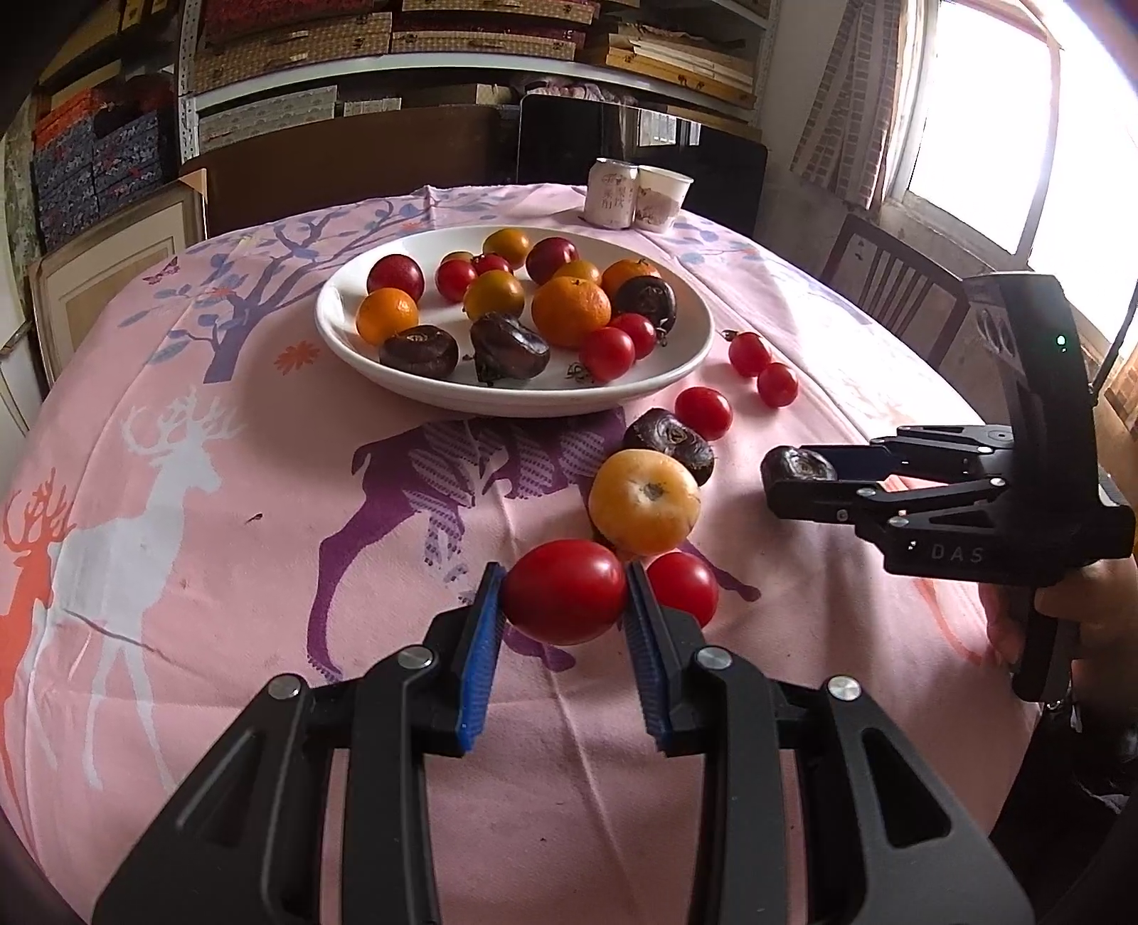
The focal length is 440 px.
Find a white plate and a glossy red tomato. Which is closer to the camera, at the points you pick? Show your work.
White plate: pixel (547, 396), depth ≈ 18.0 cm
Glossy red tomato: pixel (701, 406), depth ≈ 21.8 cm
Depths: 18.0 < 21.8
Answer: white plate
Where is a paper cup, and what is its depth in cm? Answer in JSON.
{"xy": [661, 191], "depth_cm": 46.8}
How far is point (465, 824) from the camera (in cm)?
9.7
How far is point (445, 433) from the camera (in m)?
0.211
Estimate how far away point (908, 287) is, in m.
0.678
